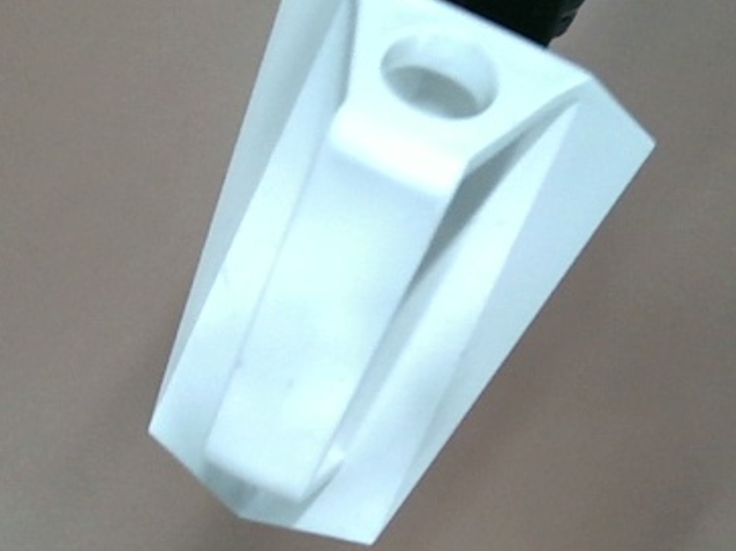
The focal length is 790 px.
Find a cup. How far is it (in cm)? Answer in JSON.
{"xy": [389, 253], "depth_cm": 19.4}
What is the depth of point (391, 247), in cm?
19.3
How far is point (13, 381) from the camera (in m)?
0.575
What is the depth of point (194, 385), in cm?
22.9
